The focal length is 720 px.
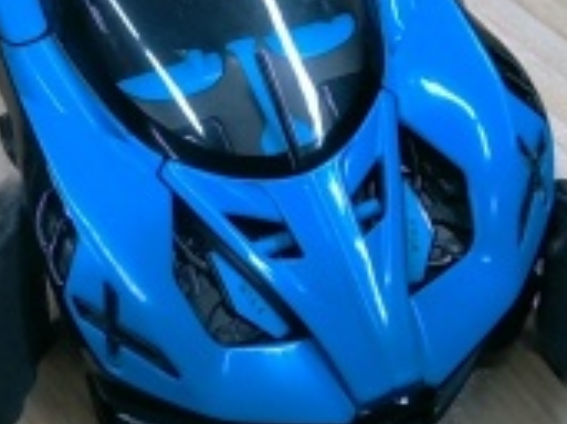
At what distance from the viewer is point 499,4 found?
5.28 inches

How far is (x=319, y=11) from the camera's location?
0.081 metres

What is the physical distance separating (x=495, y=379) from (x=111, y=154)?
0.207 feet

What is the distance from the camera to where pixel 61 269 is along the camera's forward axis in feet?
0.255

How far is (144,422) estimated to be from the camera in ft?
0.264

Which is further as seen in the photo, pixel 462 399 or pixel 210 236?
pixel 462 399

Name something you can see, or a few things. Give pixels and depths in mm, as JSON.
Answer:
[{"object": "car", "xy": [247, 28], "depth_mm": 79}]

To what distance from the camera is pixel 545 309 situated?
92 mm

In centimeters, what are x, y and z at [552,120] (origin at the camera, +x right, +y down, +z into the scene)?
(4.5, -1.6, 12.4)

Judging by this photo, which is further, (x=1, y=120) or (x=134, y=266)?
(x=1, y=120)

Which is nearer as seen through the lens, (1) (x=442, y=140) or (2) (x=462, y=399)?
(1) (x=442, y=140)

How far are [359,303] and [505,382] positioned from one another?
39mm

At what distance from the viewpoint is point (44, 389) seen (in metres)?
0.095

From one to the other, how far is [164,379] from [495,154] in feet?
0.147

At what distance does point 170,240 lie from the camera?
77 millimetres

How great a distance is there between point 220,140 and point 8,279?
0.090 feet

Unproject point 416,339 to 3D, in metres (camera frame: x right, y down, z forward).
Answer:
(0.014, 0.013, 0.078)

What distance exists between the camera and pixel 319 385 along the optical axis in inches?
3.04
